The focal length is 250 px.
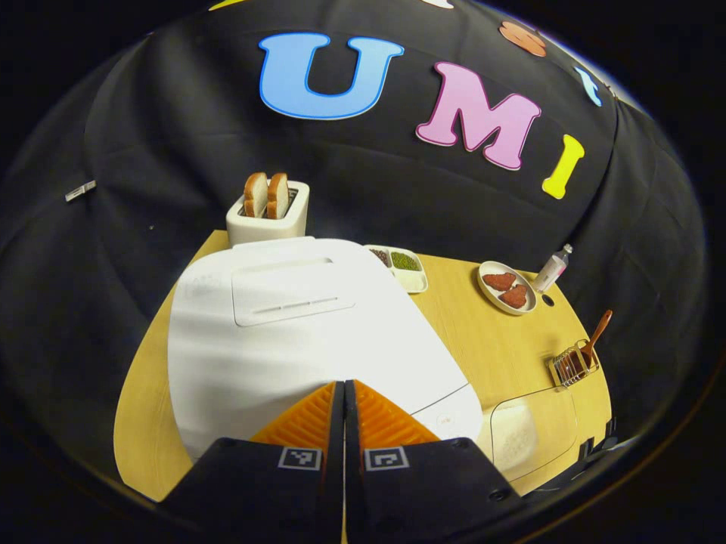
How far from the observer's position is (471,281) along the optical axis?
597 millimetres

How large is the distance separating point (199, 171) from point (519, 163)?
0.874 meters

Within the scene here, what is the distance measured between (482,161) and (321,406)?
688mm

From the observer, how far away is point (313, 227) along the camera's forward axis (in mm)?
633

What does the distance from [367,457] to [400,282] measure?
0.463 m

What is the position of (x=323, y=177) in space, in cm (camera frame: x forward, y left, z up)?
(53.3, 9.1, 25.9)

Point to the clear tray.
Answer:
(525, 434)

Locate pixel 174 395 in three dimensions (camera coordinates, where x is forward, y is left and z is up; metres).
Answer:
(0.113, 0.135, -0.103)

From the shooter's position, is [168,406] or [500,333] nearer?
[168,406]

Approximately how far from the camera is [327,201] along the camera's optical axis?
0.582 meters

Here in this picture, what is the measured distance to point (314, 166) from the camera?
50.9 centimetres

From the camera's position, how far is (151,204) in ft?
1.518

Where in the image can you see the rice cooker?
(302,325)

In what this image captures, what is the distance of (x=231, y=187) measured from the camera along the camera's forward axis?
0.506 meters

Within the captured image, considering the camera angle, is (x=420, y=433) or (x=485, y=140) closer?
(x=420, y=433)

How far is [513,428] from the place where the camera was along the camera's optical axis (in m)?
0.284

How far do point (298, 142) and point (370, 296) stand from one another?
17.71 inches

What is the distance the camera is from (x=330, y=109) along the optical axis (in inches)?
16.11

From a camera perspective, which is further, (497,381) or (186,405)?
(497,381)
